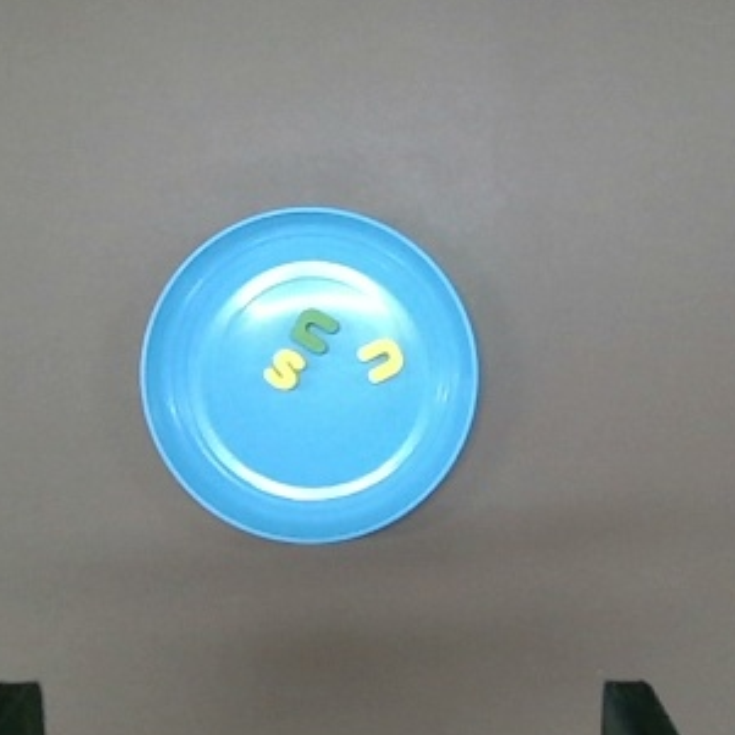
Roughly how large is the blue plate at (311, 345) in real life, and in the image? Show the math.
Actual span ≈ 19.7 cm
Opposite edges: (310, 208), (310, 543)
Span in the image = 543 − 208 = 335 px
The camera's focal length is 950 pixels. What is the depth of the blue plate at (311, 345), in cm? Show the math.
Distance from the camera = focal length × actual span ÷ span in the image = 950 × 19.7 ÷ 335 = 55.9 cm
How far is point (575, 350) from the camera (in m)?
0.578
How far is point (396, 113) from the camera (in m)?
0.576
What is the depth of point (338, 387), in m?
0.572
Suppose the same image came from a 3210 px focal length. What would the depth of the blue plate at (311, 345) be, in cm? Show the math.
Distance from the camera = focal length × actual span ÷ span in the image = 3210 × 19.7 ÷ 335 = 188.8 cm
